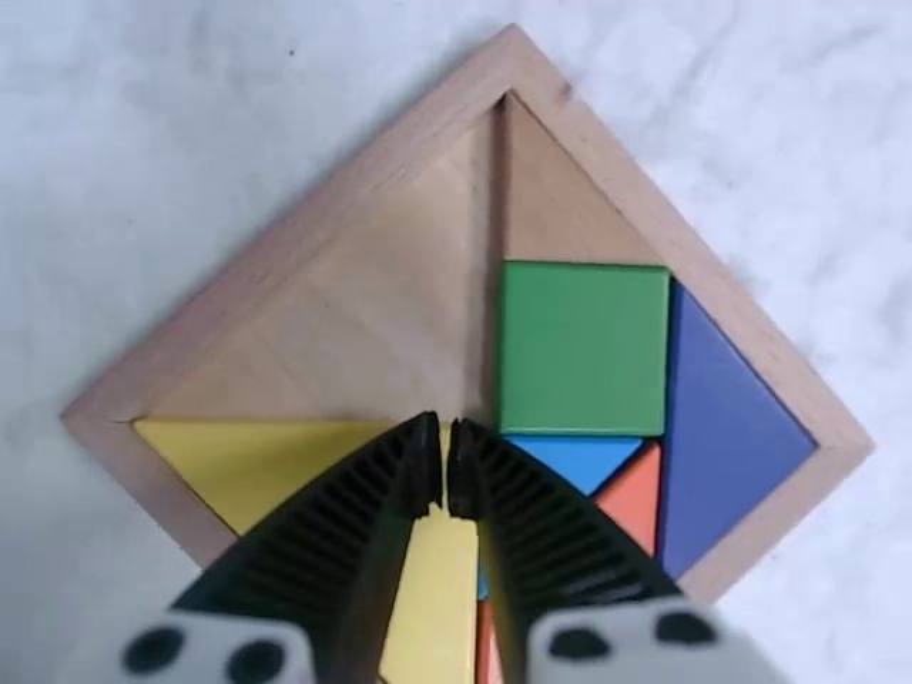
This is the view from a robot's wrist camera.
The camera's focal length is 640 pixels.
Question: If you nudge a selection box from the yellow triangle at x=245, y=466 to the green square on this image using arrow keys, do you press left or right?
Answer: right

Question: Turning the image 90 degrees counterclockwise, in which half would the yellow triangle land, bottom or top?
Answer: bottom

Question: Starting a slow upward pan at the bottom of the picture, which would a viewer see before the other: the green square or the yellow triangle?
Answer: the yellow triangle

